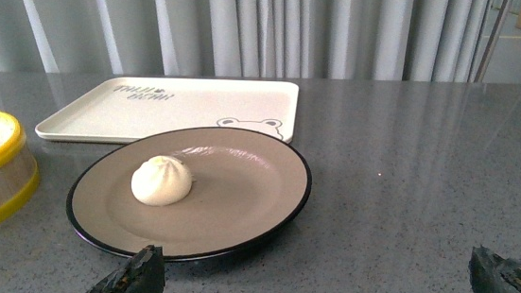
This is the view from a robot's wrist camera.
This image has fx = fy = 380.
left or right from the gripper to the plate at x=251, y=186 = Left.
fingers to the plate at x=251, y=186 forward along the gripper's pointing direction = 256 mm.
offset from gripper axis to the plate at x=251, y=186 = Left: 36 mm; down: 139 mm.
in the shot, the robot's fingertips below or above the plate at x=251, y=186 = Below.
